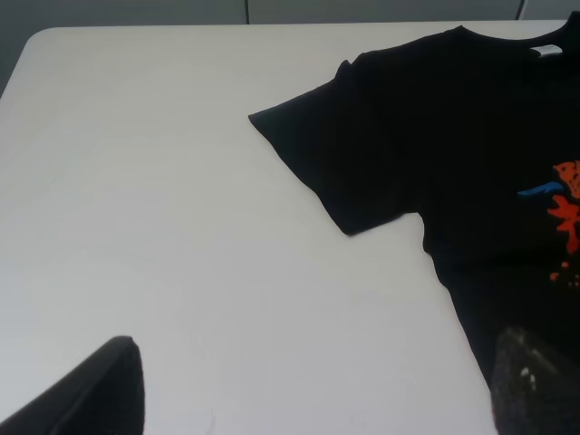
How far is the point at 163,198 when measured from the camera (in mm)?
497

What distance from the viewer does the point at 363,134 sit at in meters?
0.543

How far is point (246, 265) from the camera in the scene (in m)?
0.456

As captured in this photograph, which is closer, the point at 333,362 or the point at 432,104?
the point at 333,362

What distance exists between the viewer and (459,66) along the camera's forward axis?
0.603m

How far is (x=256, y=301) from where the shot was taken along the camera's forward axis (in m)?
0.435

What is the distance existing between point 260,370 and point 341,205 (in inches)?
6.63

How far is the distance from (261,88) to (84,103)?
0.600ft

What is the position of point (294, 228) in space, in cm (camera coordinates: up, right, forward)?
(-0.7, -0.1, 48.1)

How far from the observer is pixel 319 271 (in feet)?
1.489

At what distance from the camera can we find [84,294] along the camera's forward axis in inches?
17.12

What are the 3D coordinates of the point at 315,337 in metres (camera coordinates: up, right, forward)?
(-0.088, 0.016, 0.417)

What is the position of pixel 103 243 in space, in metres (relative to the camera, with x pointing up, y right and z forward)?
(-0.019, -0.161, 0.465)

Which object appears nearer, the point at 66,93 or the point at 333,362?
the point at 333,362

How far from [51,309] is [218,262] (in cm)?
13.2

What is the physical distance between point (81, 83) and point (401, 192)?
14.03 inches

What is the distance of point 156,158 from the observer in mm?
527

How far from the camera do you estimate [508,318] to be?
42.4 centimetres

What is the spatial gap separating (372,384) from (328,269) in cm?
10.2

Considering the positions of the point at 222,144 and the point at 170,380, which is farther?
the point at 222,144

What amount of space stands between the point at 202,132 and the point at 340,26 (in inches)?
9.14
